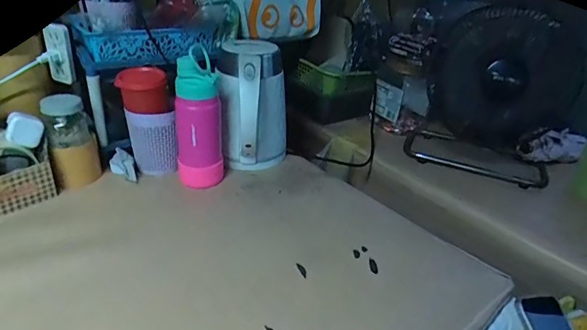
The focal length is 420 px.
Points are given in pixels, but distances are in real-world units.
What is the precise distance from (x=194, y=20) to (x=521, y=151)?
28.47 inches

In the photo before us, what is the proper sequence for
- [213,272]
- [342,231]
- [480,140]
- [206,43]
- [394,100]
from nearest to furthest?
[213,272], [342,231], [206,43], [480,140], [394,100]

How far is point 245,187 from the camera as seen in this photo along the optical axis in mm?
725

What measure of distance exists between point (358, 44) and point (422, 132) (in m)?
0.270

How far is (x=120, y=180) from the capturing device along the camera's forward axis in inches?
28.44

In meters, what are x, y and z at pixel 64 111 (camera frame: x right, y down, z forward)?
(-0.355, -0.083, 0.648)

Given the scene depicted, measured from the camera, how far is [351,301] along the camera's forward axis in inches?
20.59

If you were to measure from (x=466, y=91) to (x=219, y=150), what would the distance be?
0.507 meters

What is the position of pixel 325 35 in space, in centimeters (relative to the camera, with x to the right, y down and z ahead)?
(8.5, -34.2, 109.6)

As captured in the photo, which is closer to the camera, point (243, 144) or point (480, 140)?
point (243, 144)

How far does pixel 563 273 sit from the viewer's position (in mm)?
650

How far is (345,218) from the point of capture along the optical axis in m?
0.631

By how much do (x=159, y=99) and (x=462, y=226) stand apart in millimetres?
585

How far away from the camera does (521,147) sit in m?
0.880

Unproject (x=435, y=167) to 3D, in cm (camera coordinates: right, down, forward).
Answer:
(29.9, 0.5, 88.0)

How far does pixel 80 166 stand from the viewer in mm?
689

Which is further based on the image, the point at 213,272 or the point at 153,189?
the point at 153,189

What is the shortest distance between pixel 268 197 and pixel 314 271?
0.192 metres

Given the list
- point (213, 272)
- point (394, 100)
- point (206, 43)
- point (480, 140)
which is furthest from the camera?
point (394, 100)

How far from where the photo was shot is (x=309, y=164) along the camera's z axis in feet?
2.696

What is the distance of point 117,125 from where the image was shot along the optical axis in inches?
33.48

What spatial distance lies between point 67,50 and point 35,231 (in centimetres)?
30.8
